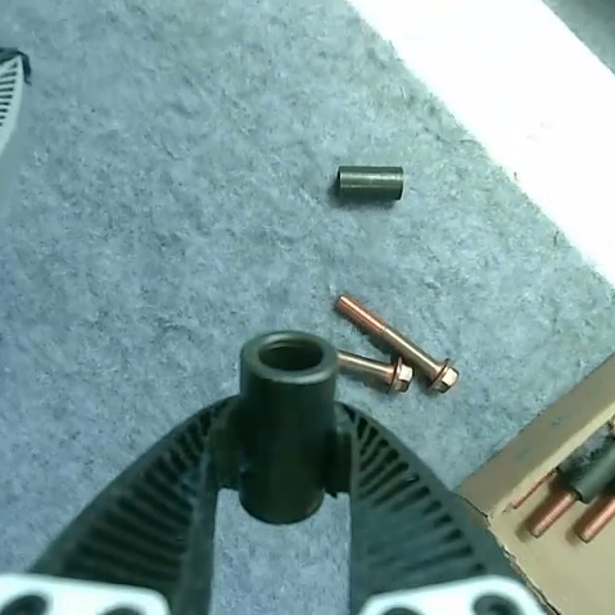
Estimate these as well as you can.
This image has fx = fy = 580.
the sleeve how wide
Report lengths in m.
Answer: approximately 0.019 m
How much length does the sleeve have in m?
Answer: approximately 0.037 m
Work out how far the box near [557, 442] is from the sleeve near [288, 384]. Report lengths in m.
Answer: approximately 0.212 m
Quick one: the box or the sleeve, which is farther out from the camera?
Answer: the box
